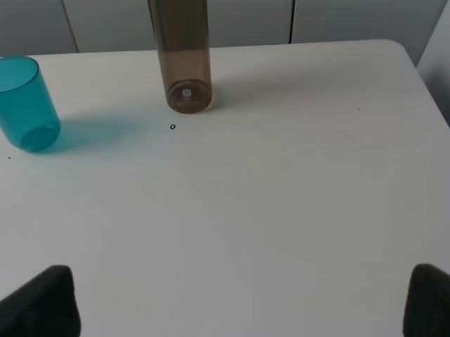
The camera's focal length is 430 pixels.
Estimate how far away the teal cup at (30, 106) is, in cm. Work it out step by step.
True span ≈ 10.8 cm
Edge pixels: (30, 57), (30, 151)
Span in the image = 151 − 57 = 94 px
Distance from the camera = focal length × true span / span in the image = 430 × 10.8 / 94 = 49.4 cm
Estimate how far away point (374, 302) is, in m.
0.388
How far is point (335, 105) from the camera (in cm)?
57.4
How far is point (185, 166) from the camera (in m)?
0.499
